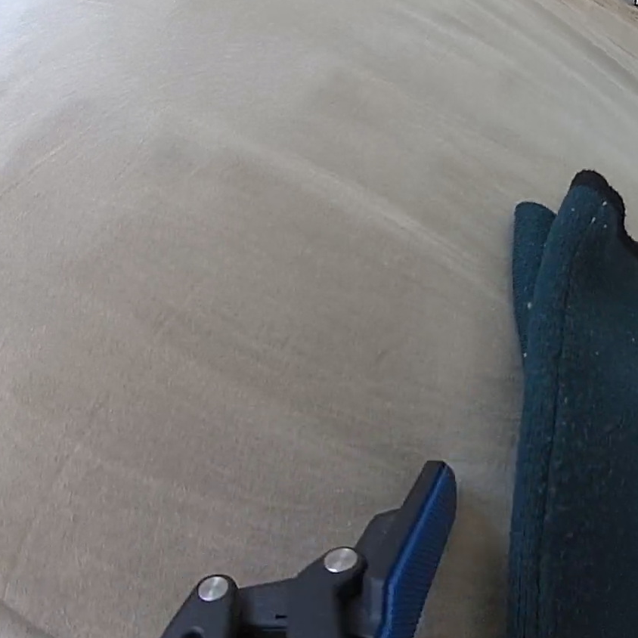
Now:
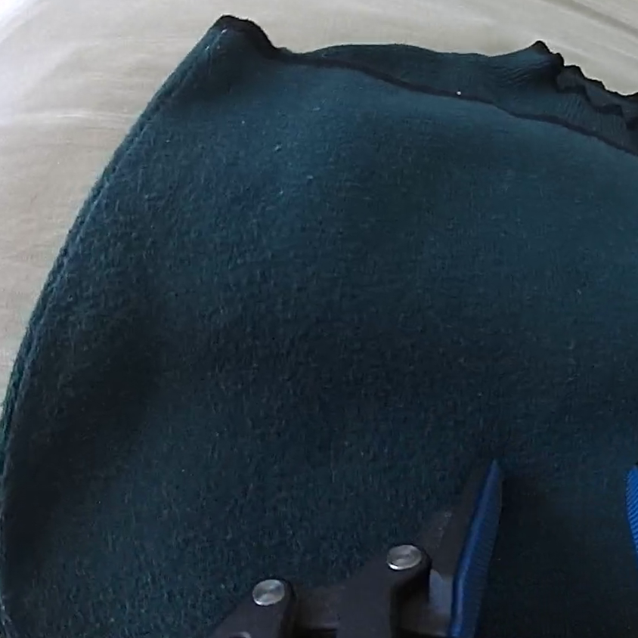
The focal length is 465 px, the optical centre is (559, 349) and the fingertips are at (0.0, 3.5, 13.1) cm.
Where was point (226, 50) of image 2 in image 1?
[610, 235]
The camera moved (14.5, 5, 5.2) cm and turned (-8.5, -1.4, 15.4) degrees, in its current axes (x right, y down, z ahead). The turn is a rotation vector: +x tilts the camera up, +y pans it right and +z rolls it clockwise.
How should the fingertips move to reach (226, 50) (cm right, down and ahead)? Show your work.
Match in image 1: (610, 235)
Lens distortion: too large to triangulate
Depth ≈ 12.5 cm
Right of the camera ≈ -14.0 cm
Down from the camera ≈ -12.6 cm
Offset = (right, down, depth) − fingertips = (-14.0, -12.6, 12.5) − (0.0, 3.5, 13.1) = (-14.0, -16.1, -0.6) cm
Between the fingers? no
